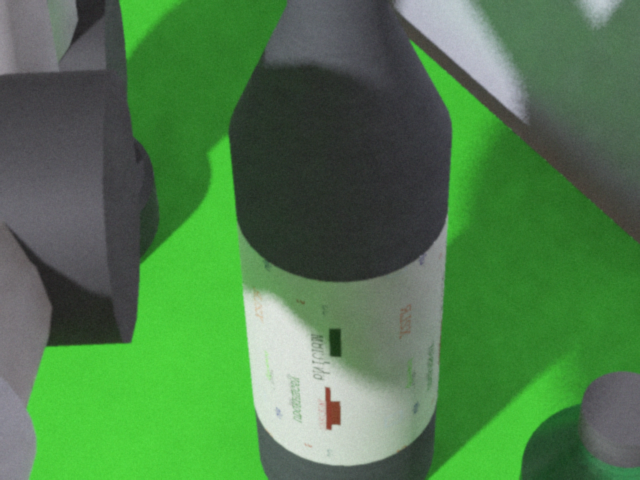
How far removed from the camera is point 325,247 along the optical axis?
1.564 feet

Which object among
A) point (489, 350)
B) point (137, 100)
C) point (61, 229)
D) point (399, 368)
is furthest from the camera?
point (137, 100)

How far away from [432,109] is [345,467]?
0.168 meters

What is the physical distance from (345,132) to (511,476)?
0.221 m

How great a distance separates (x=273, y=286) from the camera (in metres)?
0.504

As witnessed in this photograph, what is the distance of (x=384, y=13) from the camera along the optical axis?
44.4 centimetres

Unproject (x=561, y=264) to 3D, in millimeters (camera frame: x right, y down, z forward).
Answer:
(116, 12, 692)

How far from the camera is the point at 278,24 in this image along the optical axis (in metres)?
0.458

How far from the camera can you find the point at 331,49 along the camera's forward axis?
1.448 ft

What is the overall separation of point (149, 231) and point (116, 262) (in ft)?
1.099

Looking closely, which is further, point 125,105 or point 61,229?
point 125,105

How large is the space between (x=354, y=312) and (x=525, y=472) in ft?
0.270

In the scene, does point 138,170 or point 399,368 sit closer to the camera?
point 399,368

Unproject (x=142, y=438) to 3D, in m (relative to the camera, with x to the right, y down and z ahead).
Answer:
(-0.078, 0.087, 0.629)

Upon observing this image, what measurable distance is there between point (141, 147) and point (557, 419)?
0.930 feet

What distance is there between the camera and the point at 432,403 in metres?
0.579

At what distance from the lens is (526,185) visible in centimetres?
72.9

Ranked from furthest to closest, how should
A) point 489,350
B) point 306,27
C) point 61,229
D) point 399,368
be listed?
point 489,350, point 399,368, point 306,27, point 61,229

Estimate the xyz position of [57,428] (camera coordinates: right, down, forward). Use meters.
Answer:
(-0.116, 0.083, 0.634)

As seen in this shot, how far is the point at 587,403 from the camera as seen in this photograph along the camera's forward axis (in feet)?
1.565

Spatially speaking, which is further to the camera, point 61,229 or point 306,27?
point 306,27

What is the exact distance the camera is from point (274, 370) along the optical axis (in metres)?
0.542

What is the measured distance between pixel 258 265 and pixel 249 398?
0.153 m
